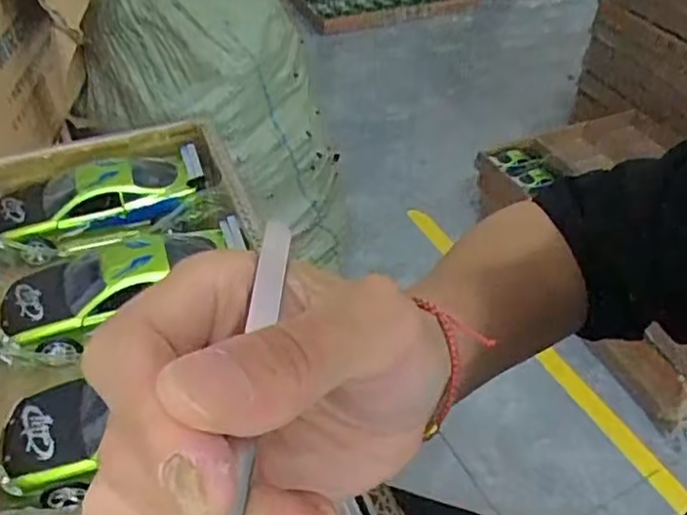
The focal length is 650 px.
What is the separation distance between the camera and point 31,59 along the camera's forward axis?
0.77 metres

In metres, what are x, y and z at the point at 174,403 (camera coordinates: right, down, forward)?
(-0.031, 0.027, 0.120)

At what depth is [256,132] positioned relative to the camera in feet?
3.60

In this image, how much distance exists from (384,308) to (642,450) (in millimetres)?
1145

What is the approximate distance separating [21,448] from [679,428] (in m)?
1.12

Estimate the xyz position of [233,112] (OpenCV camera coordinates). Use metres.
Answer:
(-0.178, -0.234, 1.054)

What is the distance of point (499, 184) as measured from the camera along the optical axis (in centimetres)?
139.6

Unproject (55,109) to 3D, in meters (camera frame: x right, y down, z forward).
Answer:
(-0.355, -0.182, 0.805)

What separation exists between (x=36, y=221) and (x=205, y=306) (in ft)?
0.88

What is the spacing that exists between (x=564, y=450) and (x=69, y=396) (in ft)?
3.32

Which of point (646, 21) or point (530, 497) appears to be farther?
point (646, 21)

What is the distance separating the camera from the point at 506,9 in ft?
7.79

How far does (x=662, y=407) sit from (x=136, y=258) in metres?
1.04

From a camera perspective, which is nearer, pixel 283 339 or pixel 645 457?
pixel 283 339

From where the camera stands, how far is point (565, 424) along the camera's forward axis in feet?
3.74

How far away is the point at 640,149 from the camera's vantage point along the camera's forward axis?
157.9 centimetres

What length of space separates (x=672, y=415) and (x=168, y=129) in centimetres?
103.2

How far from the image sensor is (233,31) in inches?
39.60

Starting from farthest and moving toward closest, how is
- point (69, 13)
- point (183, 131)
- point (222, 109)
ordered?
1. point (222, 109)
2. point (69, 13)
3. point (183, 131)

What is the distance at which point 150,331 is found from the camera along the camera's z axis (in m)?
0.14

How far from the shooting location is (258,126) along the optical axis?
109.6 cm

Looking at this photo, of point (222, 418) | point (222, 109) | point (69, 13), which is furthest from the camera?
point (222, 109)

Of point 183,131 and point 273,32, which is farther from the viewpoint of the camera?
point 273,32
